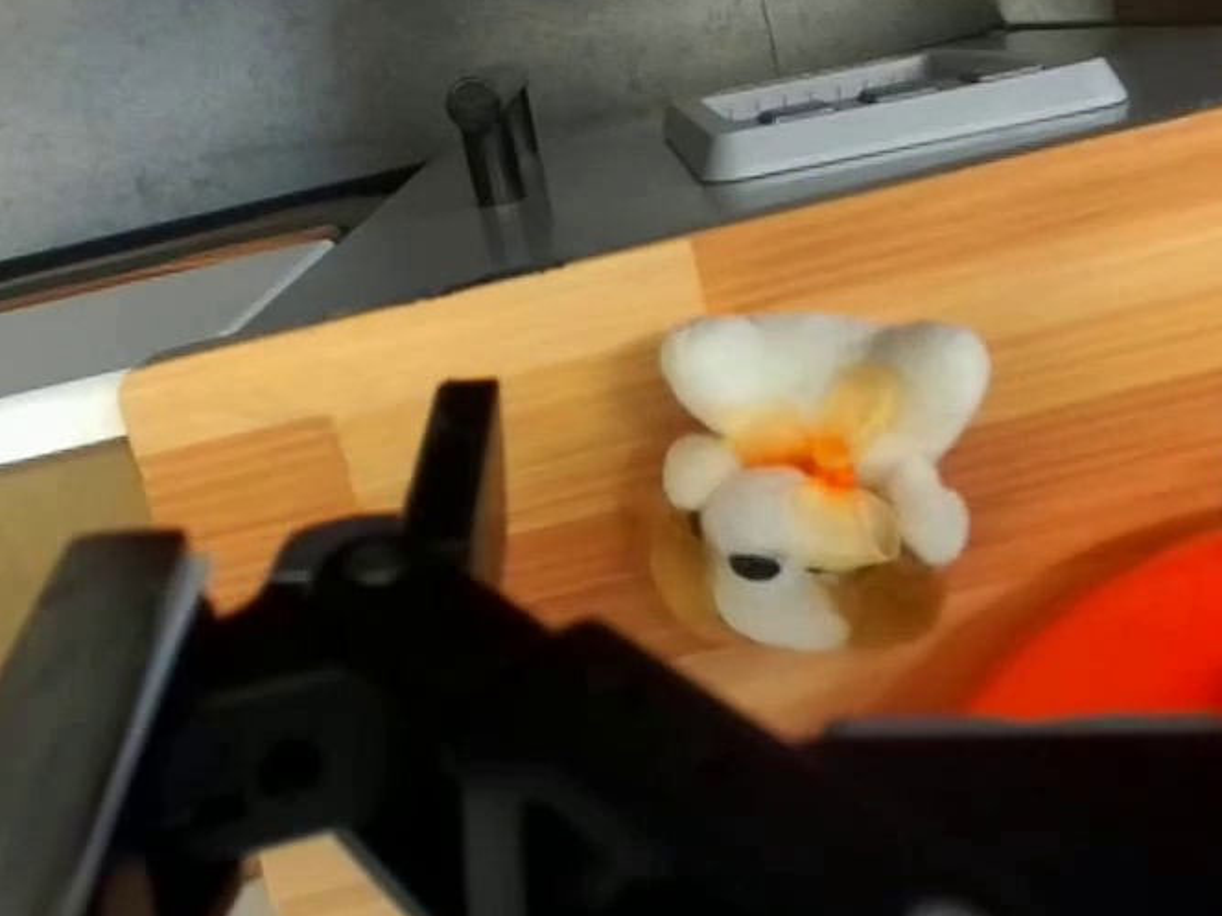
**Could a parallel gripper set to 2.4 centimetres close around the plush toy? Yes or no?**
no

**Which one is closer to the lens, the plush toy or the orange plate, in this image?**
the plush toy

